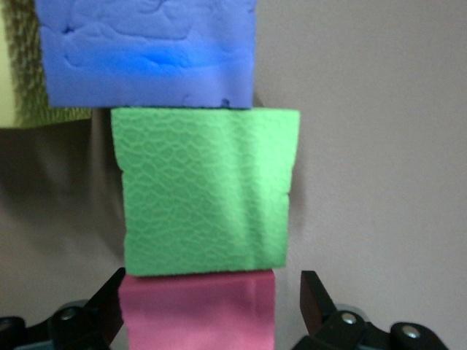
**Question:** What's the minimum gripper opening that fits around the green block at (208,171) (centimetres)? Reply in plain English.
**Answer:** The true width of the green block at (208,171) is 5.3 centimetres.

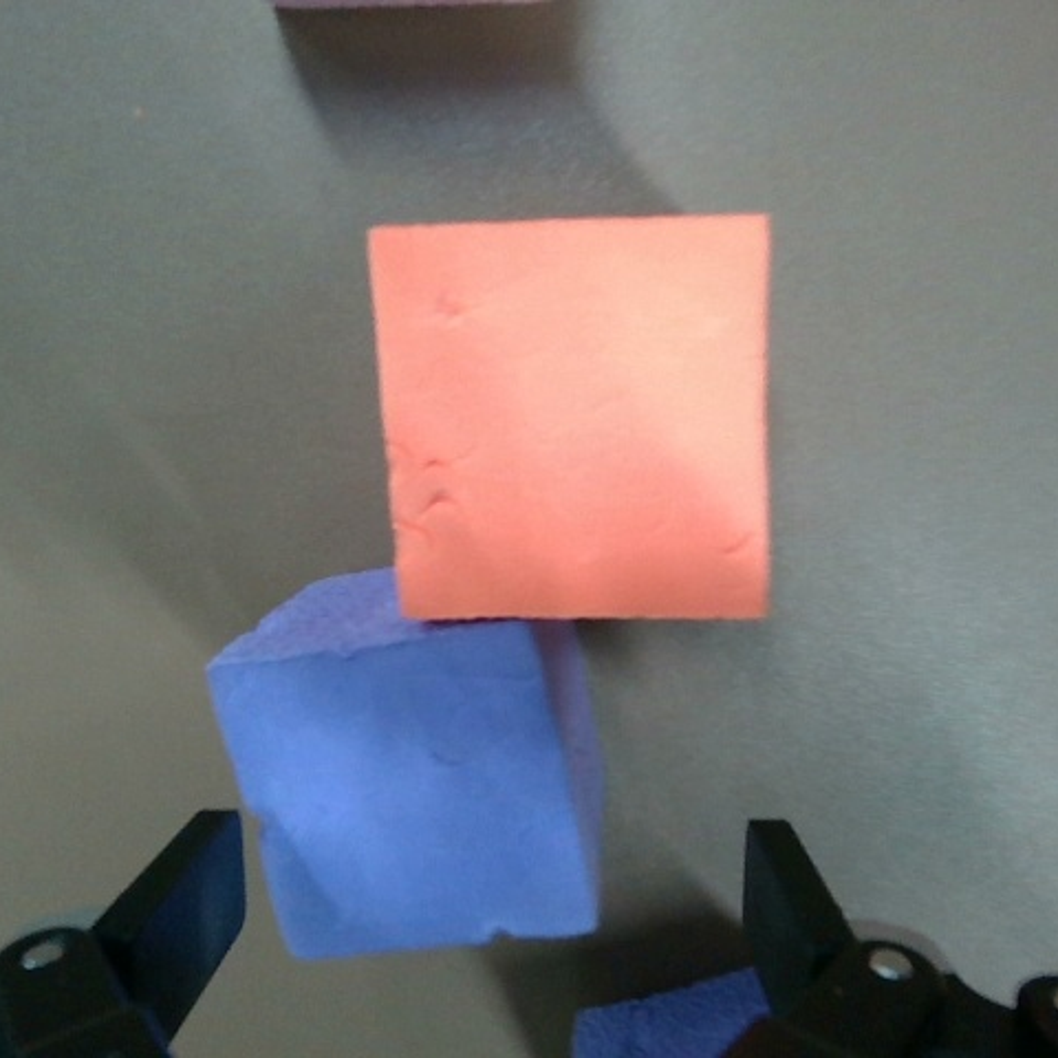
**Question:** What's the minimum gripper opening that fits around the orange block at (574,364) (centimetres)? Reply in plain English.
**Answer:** The true width of the orange block at (574,364) is 5.8 centimetres.

